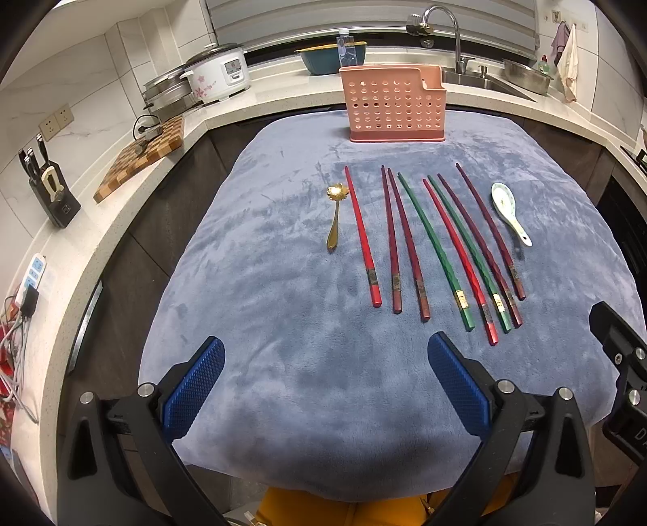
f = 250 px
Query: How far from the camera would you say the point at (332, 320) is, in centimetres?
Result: 21.7 cm
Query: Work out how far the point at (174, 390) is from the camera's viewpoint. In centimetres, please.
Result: 6.6 cm
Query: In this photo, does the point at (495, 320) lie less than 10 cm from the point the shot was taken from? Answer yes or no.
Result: no
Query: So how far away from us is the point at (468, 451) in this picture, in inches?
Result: 4.9 in
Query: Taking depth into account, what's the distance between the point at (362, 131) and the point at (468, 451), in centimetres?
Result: 48.1 cm
